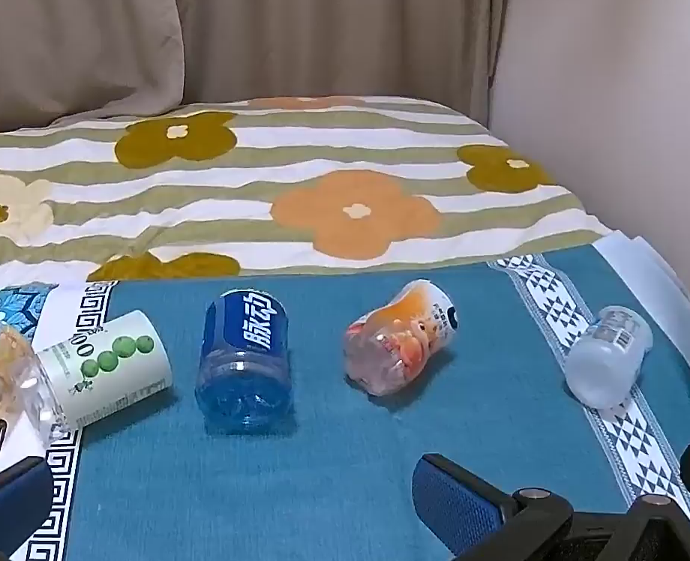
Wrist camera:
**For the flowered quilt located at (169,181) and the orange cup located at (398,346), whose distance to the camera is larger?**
the flowered quilt

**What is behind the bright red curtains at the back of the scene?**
The curtains are not bright red; they are a plain brownish grey, and what is behind them can't be seen.

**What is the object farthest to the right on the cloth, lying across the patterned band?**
A translucent whitish plastic container

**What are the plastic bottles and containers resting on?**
They are resting on a teal-blue cloth with patterned white bands.

